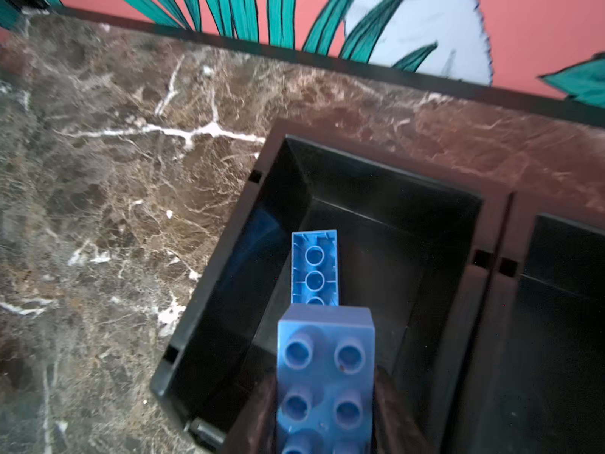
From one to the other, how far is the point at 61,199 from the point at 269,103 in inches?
8.92

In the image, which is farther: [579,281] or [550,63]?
[550,63]

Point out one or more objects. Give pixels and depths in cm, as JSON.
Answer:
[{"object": "blue lego", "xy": [326, 377], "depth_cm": 8.0}]

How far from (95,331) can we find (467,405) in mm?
273

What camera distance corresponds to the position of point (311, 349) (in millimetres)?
79

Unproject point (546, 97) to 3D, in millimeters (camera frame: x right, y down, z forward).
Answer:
(214, -106, 209)

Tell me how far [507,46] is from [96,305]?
39.5 centimetres

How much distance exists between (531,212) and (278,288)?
0.156 metres

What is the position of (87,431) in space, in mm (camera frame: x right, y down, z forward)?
(-165, 147, 205)

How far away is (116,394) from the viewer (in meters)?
0.207

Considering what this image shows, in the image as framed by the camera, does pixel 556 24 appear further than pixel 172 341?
Yes

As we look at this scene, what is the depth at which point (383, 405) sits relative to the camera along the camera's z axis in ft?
0.226

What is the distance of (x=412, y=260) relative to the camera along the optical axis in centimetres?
17.7

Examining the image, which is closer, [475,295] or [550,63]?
[475,295]

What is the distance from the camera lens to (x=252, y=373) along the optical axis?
182 mm

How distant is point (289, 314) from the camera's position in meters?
0.090

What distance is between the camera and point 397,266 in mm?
178

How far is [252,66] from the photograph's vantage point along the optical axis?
0.263 meters
